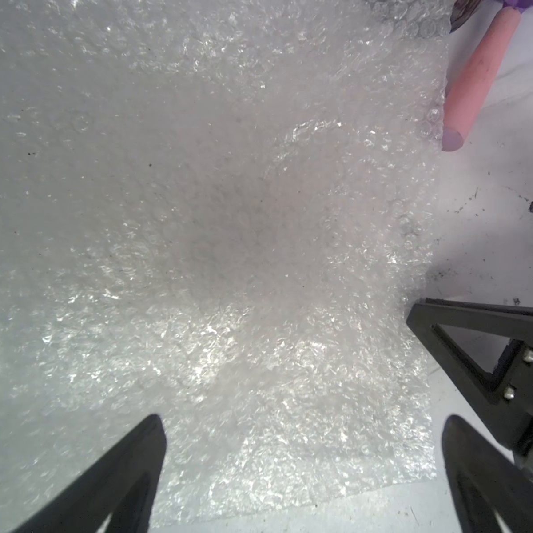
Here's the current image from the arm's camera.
| the wrap @ (x=211, y=230) side relative to gripper (left/right) | Left |
| the wrap @ (x=211, y=230) depth along approach from the gripper tips | 9.8 cm |
| in-hand camera vertical offset from the tool axis to the wrap @ (x=211, y=230) | 2.6 cm up |
